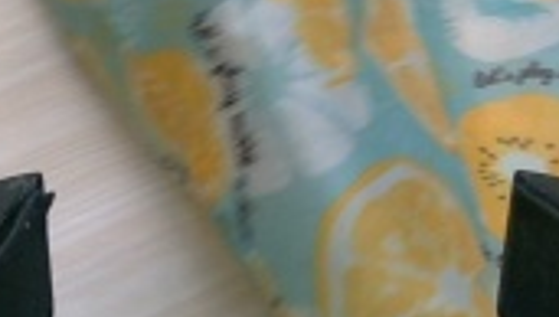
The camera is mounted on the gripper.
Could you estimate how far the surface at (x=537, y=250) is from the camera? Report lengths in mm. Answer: approximately 93 mm
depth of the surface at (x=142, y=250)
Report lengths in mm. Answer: approximately 192 mm
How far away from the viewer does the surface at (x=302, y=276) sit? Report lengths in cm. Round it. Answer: approximately 18 cm
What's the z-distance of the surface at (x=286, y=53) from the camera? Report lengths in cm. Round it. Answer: approximately 18 cm
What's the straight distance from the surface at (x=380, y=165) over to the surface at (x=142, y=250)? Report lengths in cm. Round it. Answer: approximately 7 cm
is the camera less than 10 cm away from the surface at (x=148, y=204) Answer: no
